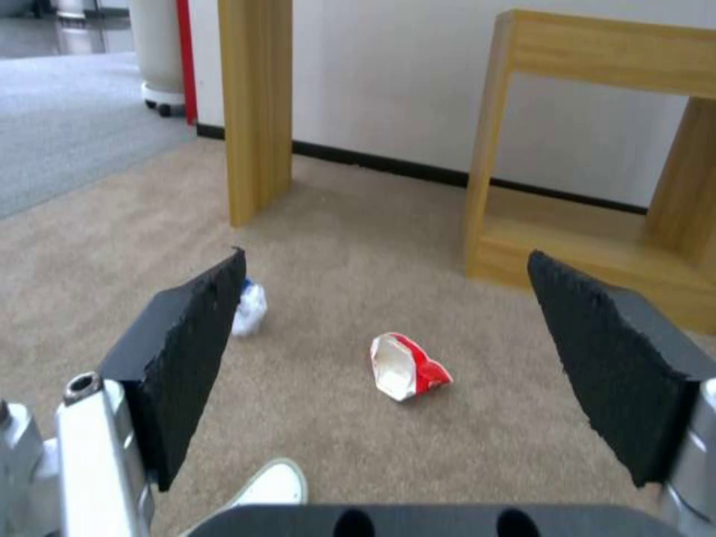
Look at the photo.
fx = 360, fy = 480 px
- Compute the depth of the surface at (x=296, y=206) in camera coordinates. Report lengths in cm.
- 124.7 centimeters.
- how far away is the surface at (x=593, y=312) from the camera in this shot
Report lengths in cm.
- 9.4 centimeters.
- The surface at (x=266, y=35) and the surface at (x=27, y=302): which of them is farther from the lens?
- The surface at (x=266, y=35).
- Not the pixel distance, the real one: how far is the red-white cup @ (x=407, y=366) from the surface at (x=593, y=312) (cm)?
- 55.1 centimeters.
